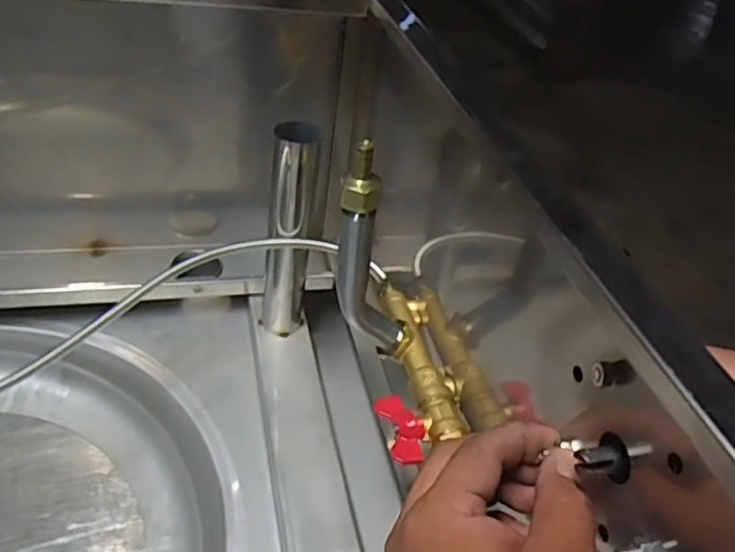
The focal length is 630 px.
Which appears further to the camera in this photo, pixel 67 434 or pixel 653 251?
pixel 653 251

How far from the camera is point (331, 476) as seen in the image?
0.47 meters

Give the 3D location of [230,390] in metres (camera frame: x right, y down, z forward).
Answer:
(-0.118, 0.099, 0.550)

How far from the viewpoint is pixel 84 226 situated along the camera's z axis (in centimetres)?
65.6

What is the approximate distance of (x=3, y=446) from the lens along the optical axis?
1.803 feet

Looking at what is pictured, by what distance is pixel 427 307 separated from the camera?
45.6 centimetres

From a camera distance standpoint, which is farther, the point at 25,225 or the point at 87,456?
the point at 25,225

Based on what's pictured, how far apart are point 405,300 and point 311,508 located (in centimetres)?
16.2

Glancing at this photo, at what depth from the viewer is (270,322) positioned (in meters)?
0.59

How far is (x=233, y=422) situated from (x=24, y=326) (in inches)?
8.66

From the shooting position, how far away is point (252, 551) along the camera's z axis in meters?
0.46

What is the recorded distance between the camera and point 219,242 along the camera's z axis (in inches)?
26.65

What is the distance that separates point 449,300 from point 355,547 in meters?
0.31

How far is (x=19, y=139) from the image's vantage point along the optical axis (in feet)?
2.64

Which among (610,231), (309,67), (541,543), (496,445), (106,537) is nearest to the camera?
(541,543)

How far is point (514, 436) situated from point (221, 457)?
310 mm

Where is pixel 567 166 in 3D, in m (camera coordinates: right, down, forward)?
(0.787, -0.430, 2.476)

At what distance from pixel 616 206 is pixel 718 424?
96.13 inches

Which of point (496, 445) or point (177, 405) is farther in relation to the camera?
point (177, 405)

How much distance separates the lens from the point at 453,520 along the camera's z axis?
235 millimetres

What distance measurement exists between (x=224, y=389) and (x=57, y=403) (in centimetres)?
15.6

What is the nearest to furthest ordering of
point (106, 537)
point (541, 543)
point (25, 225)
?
1. point (541, 543)
2. point (106, 537)
3. point (25, 225)

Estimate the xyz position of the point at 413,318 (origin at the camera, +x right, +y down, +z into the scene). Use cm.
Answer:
(3.3, 3.0, 45.1)
